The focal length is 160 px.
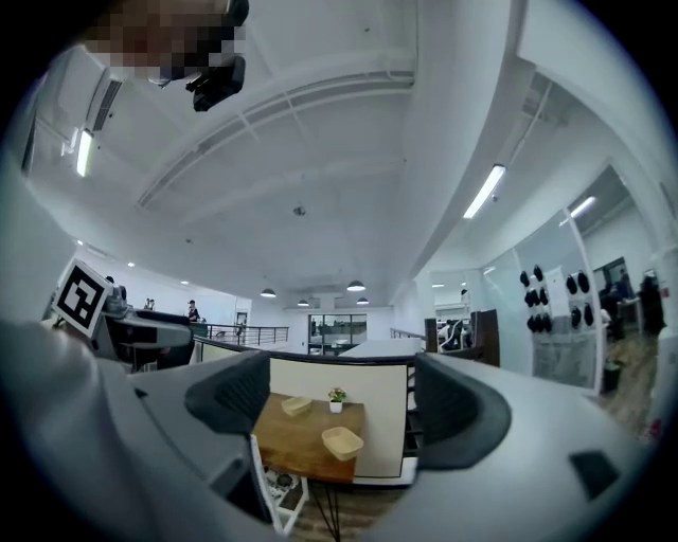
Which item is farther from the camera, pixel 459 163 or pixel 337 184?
pixel 337 184

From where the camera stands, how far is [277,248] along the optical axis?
14.604 ft

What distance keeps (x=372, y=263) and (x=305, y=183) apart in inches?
132.32

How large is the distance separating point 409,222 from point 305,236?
260.0cm

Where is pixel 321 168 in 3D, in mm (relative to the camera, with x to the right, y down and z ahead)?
(-294, -1712, 2318)

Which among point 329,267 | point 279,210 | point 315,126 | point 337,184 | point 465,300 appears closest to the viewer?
point 465,300

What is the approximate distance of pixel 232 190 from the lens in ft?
8.214

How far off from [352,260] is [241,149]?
4.096 meters

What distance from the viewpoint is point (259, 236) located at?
390.9cm

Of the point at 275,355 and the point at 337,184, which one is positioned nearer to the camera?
the point at 275,355

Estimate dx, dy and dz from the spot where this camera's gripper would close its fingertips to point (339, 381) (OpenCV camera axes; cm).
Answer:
(0.6, 64.3, 81.3)

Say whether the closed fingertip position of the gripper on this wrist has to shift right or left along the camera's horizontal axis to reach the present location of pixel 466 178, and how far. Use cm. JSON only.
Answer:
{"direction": "right", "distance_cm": 91.1}

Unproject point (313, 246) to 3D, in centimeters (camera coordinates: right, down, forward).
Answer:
(-75.4, -79.1, 446.0)

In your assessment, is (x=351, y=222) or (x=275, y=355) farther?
(x=351, y=222)

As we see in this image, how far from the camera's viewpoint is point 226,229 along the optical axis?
11.523 feet

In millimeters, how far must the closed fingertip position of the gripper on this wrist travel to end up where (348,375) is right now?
1012

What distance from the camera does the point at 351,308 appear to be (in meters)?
7.083

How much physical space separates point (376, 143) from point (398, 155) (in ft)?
1.314

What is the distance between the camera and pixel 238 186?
8.095 ft

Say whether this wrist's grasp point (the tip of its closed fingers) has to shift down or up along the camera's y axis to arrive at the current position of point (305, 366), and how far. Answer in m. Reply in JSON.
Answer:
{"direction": "down", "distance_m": 0.581}

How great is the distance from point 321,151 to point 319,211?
129.7 cm

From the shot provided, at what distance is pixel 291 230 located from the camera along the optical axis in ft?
12.418

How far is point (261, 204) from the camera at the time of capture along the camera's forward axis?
2.958 m

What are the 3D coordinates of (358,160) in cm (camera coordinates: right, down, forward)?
(29.7, -177.9, 218.4)

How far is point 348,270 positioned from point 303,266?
5.141 ft

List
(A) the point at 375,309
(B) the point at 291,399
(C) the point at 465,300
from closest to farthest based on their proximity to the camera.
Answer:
(B) the point at 291,399, (C) the point at 465,300, (A) the point at 375,309

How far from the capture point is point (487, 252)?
8.930ft
